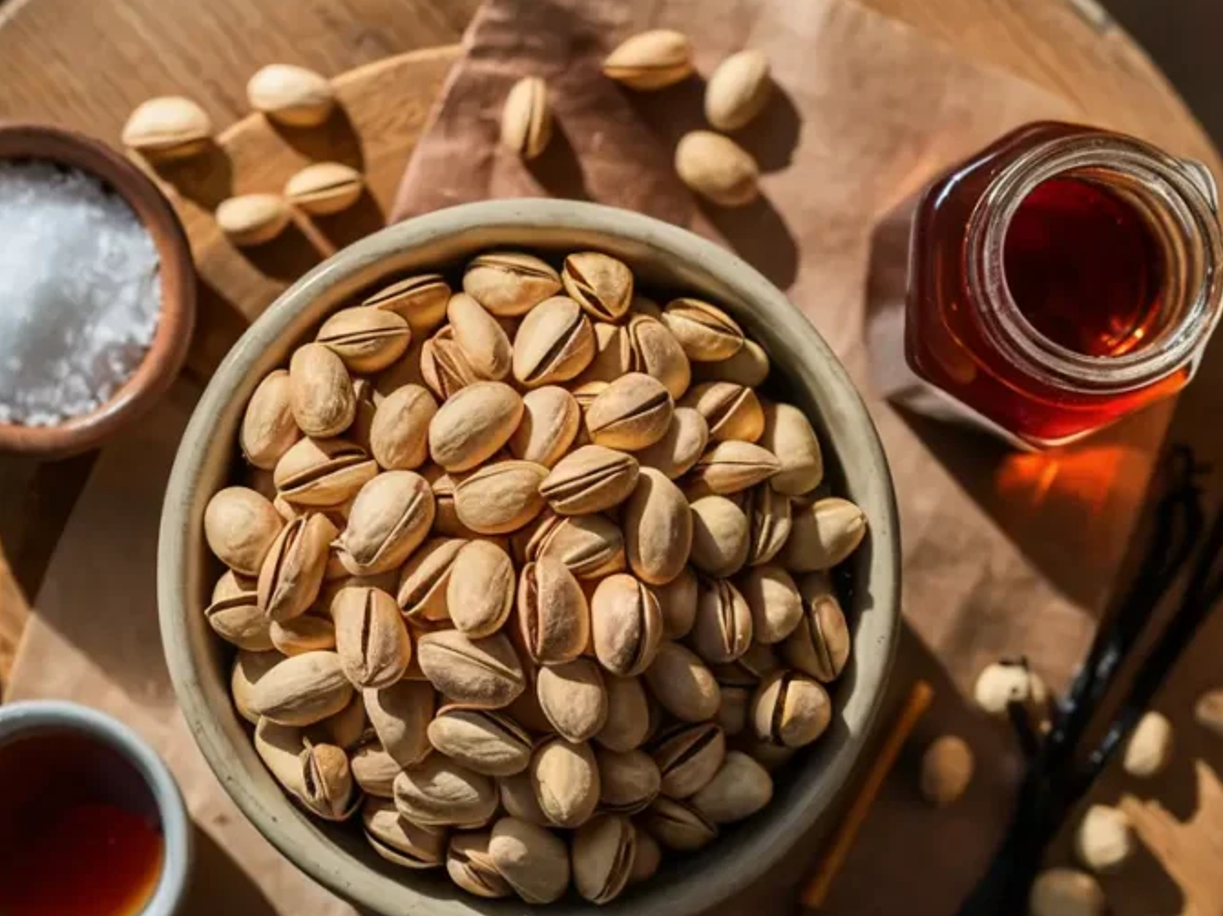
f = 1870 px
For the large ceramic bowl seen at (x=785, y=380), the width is 5.8 in.
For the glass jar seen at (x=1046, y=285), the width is 2.6 in.
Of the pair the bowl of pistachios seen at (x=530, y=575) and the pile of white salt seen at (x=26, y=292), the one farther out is the pile of white salt.
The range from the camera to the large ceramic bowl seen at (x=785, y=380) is 15.2 in.
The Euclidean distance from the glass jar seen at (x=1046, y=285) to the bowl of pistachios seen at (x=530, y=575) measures 6.1 in.
